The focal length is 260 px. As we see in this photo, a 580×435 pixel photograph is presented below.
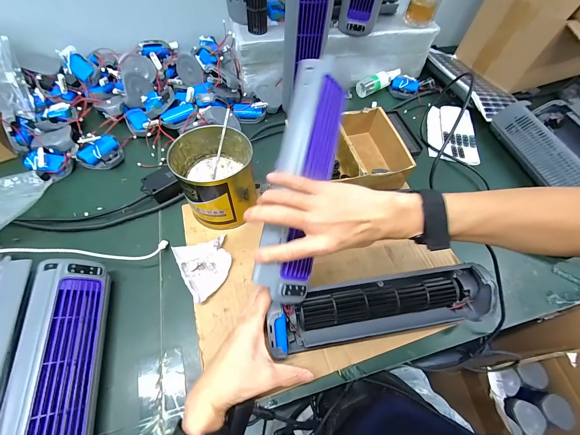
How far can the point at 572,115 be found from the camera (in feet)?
1.92

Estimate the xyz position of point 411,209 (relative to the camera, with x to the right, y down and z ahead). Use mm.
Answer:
(123, -8, 260)

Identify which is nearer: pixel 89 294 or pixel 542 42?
pixel 89 294

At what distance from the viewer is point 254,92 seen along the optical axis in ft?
2.00

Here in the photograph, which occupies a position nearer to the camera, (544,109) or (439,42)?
(544,109)

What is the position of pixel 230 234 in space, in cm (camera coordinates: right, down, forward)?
(-10.2, 2.9, 43.8)

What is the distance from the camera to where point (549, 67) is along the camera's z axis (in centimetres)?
65.8

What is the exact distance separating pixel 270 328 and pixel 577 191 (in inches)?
13.27

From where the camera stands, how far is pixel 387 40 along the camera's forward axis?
0.62m

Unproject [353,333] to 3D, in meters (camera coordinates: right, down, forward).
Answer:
(0.090, 0.165, 0.363)

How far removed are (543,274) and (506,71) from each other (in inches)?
23.07

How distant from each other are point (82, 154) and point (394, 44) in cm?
74.0

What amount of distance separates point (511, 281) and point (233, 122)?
1.990 ft

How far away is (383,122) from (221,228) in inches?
15.13

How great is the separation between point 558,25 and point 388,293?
763 millimetres

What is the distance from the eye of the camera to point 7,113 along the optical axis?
0.46 metres

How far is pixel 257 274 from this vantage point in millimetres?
282

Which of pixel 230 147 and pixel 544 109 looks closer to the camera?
pixel 230 147

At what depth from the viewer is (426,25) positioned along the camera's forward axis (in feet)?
2.10

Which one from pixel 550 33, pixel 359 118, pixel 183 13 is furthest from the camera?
pixel 183 13

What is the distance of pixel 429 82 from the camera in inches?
27.38

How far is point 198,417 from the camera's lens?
246 mm

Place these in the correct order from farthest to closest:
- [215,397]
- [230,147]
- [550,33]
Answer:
[550,33], [230,147], [215,397]
